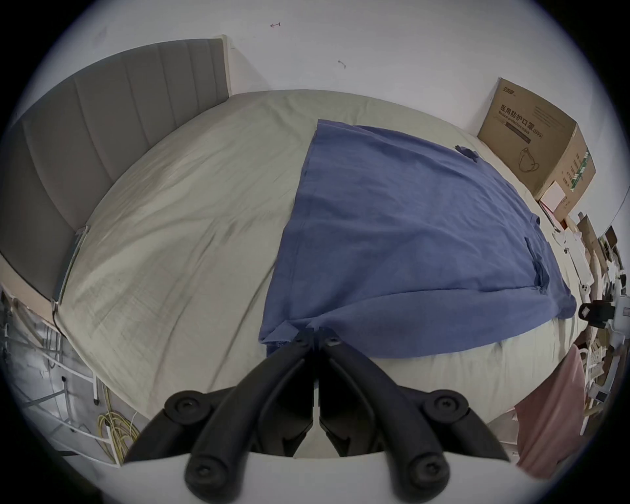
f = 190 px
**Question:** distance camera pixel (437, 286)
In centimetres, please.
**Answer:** 16.3 cm

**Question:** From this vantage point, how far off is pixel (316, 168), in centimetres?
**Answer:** 24.9 cm

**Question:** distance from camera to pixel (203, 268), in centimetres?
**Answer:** 15.5 cm

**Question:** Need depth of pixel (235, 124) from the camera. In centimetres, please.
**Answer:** 37.0 cm

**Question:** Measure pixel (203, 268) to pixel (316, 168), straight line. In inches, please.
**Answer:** 7.7 in

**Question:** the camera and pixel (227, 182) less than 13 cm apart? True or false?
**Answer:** False

